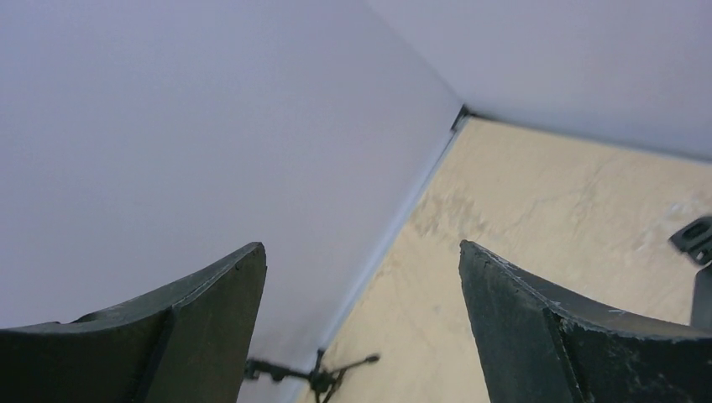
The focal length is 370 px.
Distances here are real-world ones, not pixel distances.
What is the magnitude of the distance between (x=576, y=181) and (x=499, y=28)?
0.238 m

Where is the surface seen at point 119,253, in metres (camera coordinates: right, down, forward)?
(-0.365, 0.070, 0.541)

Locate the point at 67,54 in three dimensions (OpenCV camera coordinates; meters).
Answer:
(-0.359, -0.185, 0.438)

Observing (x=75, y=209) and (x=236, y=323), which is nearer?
(x=236, y=323)

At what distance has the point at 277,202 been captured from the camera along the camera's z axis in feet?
2.078

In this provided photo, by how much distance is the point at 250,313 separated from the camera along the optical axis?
12.9cm

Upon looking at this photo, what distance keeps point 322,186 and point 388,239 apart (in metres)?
0.189

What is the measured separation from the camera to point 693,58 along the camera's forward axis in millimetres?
330

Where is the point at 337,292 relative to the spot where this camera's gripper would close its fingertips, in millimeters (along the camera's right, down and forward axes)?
(-52, 154, 615)

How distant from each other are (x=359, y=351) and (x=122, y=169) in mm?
502

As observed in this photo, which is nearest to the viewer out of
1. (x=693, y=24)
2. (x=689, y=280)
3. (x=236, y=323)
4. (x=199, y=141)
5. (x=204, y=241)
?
(x=236, y=323)

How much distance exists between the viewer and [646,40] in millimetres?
340

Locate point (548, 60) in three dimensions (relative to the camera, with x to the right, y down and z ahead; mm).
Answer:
(232, -183, 451)

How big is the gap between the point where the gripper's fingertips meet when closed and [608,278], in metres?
0.421

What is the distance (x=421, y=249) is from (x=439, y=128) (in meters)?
0.253

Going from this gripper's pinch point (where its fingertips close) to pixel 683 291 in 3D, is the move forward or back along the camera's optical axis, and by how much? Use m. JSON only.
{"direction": "forward", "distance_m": 0.234}

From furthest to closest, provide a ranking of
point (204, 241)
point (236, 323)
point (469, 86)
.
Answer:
1. point (469, 86)
2. point (204, 241)
3. point (236, 323)

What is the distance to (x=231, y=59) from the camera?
0.524 meters

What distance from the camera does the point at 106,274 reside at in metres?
0.542

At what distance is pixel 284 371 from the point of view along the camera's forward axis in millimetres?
626

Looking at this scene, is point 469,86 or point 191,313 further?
point 469,86

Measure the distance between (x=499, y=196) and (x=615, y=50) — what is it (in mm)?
273

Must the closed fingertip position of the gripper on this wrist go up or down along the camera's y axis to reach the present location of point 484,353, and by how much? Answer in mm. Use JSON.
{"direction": "down", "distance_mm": 23}

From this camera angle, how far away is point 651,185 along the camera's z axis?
1.458 feet

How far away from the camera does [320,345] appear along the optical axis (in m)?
0.786

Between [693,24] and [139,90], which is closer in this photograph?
[693,24]

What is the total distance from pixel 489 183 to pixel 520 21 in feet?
0.907
